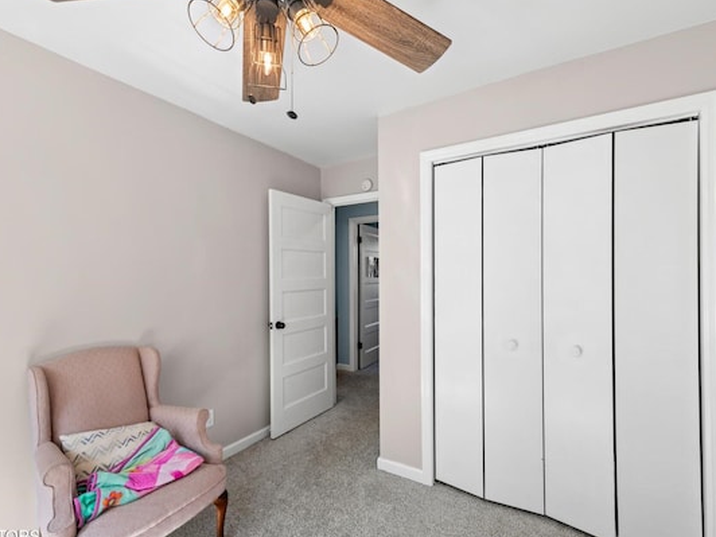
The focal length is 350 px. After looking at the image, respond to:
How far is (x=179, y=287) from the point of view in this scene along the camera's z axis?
2.24 m

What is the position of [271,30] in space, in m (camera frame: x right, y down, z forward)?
(-0.26, -0.71, 1.05)

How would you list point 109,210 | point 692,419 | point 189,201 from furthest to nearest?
point 189,201
point 109,210
point 692,419

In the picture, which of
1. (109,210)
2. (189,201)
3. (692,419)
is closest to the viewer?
(692,419)

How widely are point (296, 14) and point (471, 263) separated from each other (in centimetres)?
154

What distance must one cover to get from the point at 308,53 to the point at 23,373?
6.50 feet

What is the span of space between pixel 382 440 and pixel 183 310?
1.59m

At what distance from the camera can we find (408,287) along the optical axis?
229cm

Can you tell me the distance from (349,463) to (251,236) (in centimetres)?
182

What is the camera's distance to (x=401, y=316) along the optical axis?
2311 millimetres

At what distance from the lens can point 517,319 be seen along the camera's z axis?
1959mm

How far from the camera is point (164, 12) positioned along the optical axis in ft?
4.75

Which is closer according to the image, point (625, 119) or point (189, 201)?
point (625, 119)

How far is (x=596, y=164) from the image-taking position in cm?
179

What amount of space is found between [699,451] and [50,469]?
2.63m

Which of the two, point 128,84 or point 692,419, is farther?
point 128,84

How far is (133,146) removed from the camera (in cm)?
202

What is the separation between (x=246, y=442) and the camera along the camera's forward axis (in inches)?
104

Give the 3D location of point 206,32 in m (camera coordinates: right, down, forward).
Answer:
(-0.68, -1.05, 1.57)

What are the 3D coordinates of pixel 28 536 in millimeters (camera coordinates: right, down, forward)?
(-1497, 1218, 1526)

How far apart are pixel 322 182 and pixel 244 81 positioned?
2.38 m

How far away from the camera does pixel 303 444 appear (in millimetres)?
2673

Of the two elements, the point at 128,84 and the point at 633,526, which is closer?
the point at 633,526
